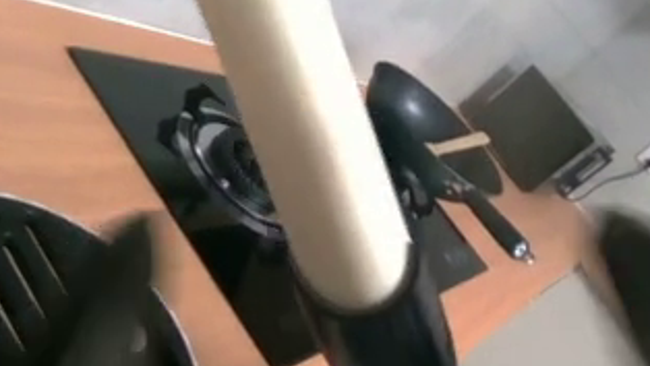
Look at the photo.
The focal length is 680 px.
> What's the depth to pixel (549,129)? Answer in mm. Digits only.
1662
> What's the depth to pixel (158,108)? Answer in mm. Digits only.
700
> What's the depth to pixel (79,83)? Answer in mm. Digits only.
633
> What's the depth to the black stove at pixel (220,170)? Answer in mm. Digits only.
716
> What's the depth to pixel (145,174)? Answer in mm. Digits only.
623
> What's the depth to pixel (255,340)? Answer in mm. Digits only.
597
